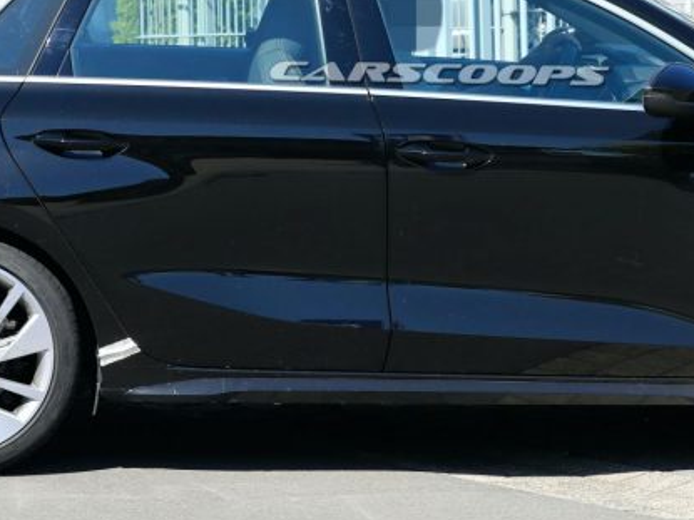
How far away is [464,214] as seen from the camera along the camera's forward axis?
21.6 feet

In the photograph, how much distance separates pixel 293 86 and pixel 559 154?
2.57 feet

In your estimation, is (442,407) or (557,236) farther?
(442,407)

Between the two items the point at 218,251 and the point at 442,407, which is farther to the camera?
the point at 442,407

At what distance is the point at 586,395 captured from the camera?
262 inches

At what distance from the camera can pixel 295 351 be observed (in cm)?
663

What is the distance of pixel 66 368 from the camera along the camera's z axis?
21.9 feet

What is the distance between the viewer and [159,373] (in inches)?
262

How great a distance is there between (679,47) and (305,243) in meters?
1.22

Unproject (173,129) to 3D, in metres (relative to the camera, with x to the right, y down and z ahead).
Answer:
(-0.49, -0.37, 6.58)

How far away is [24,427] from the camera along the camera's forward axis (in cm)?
669

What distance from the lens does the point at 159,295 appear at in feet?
21.7

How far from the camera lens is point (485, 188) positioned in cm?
658

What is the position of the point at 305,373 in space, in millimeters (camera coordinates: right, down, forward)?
(-118, 322, 6652)

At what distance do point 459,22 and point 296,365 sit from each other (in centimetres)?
111

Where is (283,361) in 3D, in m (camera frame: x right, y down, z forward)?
(-0.18, 0.29, 6.64)

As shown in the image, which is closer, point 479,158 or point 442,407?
point 479,158

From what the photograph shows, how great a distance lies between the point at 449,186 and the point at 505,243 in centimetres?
23

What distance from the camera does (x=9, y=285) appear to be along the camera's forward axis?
6626mm

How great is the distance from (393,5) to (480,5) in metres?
0.27

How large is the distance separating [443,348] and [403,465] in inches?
21.5
